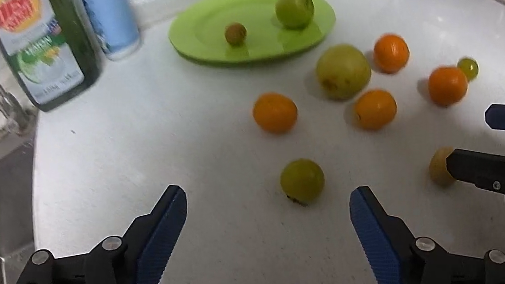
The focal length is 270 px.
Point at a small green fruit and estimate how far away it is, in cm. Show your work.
Location: (302, 180)
Edges: (285, 166), (319, 195)
Size in the image = sqrt((319 - 285)^2 + (195 - 166)^2) = 45 px
Real size: about 3.0 cm
Distance from the camera = focal length * real size / size in the image = 270 * 3.0 / 45 = 18.0 cm
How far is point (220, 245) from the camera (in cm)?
16.4
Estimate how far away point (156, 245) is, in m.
0.078
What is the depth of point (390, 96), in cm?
21.1
